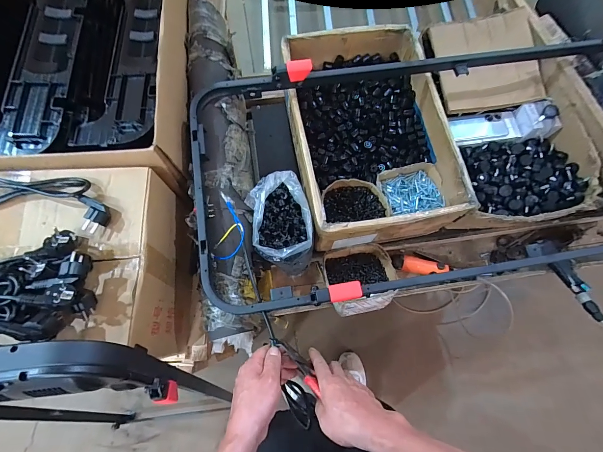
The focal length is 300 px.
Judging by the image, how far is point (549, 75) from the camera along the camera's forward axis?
80.9 centimetres

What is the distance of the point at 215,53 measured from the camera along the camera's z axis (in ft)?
2.424

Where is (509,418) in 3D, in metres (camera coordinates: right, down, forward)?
(0.858, 0.795, 1.245)

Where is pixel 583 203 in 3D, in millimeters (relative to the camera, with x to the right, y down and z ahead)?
(669, -54, 718)

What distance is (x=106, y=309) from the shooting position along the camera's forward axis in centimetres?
48.5

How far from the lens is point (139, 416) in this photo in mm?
1208

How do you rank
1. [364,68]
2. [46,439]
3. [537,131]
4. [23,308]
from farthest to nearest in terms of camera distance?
[46,439] > [537,131] > [364,68] > [23,308]

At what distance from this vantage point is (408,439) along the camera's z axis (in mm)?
375

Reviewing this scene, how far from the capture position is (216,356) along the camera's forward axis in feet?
3.001

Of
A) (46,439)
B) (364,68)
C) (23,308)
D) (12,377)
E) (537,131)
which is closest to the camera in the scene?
(12,377)

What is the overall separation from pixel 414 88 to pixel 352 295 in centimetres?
62.3

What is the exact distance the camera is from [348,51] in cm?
82.8

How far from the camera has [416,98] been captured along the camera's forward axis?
81.8 cm

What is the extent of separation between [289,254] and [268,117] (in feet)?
1.653

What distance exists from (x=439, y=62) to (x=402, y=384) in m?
1.228

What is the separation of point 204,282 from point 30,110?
0.496 m

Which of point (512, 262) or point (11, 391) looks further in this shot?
point (512, 262)

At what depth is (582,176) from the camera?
0.760 meters

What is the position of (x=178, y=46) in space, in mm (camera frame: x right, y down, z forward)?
(-286, -417, 702)

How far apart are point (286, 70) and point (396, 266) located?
535 mm

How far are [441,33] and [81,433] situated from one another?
76.12 inches

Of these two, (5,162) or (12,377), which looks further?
(5,162)

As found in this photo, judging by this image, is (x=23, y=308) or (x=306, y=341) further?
(x=306, y=341)
